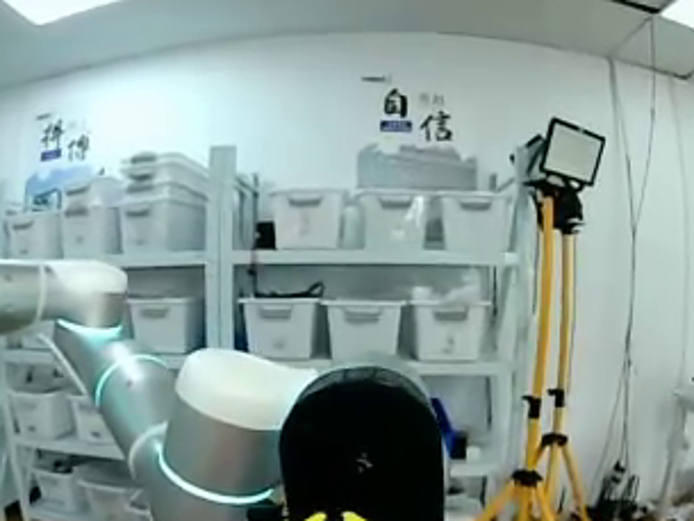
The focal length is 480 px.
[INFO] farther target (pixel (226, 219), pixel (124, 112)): pixel (124, 112)
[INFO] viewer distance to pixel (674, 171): 2.3 m
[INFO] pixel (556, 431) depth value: 1.9 m
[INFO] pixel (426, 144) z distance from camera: 2.4 m
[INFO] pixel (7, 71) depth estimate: 2.3 m
